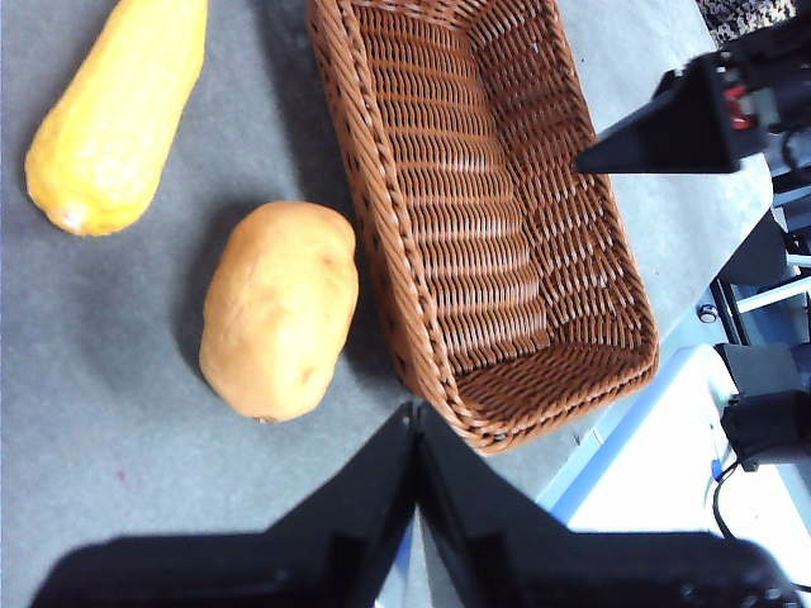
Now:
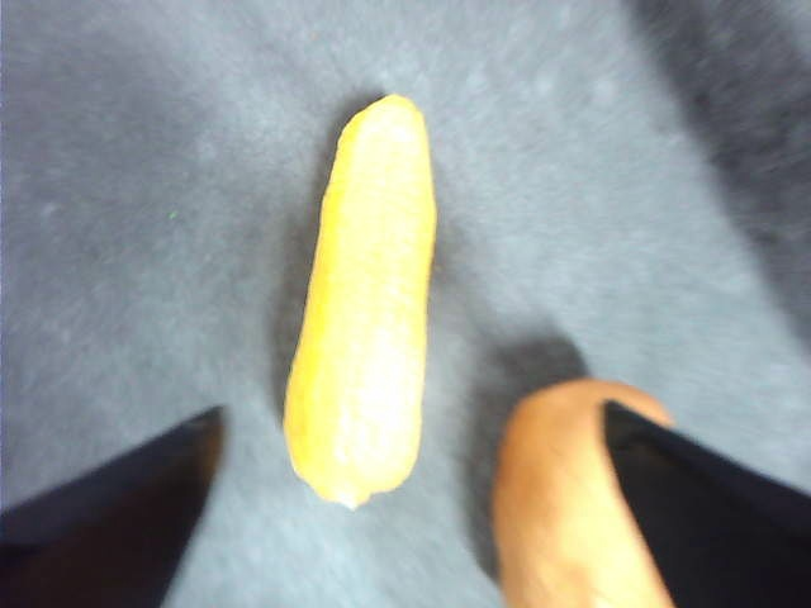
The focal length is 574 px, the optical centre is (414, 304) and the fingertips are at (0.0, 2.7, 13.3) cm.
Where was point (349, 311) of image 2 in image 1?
[119, 69]
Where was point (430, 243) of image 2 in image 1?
[195, 73]
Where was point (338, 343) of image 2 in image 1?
[105, 85]
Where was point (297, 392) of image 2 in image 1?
[55, 112]
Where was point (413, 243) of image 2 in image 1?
[183, 59]
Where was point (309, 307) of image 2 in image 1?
[81, 65]
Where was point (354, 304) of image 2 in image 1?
[124, 67]
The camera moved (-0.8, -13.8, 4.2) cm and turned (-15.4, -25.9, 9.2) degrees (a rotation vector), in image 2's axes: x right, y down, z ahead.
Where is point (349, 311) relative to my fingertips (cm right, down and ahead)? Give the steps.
Match in image 1: (119, 69)
Lens distortion: small
Without the rotation = (119, 69) rotated by (15.4, 25.9, -9.2) degrees = (337, -57)
Parallax in y = -57 - 311 = -368 px
Pixels from centre = -57 - 304 = -361 px
Depth = (focal length * move down - pixels from centre * move ahead) / parallax = (574 * (-13.8) - (-361) * 4.2) / (-368) = (-7921.2 - (-1516.2)) / (-368) = -6405 / (-368) = 17.4 cm
Right of the camera = (x - centre x) * depth / focal length = (349 - 414) * 17.4 / 574 = -2.0 cm
Down from the camera = (y - centre y) * depth / focal length = (311 - 304) * 17.4 / 574 = 0.2 cm
Offset = (right, down, depth) - fingertips = (-2.0, 0.2, 17.4) - (0.0, 2.7, 13.3) = (-2.0, -2.5, 4.1) cm
Would the fingertips close on that exact spot? no
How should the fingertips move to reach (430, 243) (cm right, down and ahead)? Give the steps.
Match in image 1: (195, 73)
Lens distortion: small
Without the rotation = (195, 73) rotated by (15.4, 25.9, -9.2) degrees = (405, -82)
Parallax in y = -82 - 243 = -325 px
Pixels from centre = -82 - 304 = -386 px
Depth = (focal length * move down - pixels from centre * move ahead) / parallax = (574 * (-13.8) - (-386) * 4.2) / (-325) = (-7921.2 - (-1621.2)) / (-325) = -6300 / (-325) = 19.4 cm
Right of the camera = (x - centre x) * depth / focal length = (430 - 414) * 19.4 / 574 = 0.5 cm
Down from the camera = (y - centre y) * depth / focal length = (243 - 304) * 19.4 / 574 = -2.1 cm
Offset = (right, down, depth) - fingertips = (0.5, -2.1, 19.4) - (0.0, 2.7, 13.3) = (0.5, -4.8, 6.1) cm
Would the fingertips close on that exact spot? no
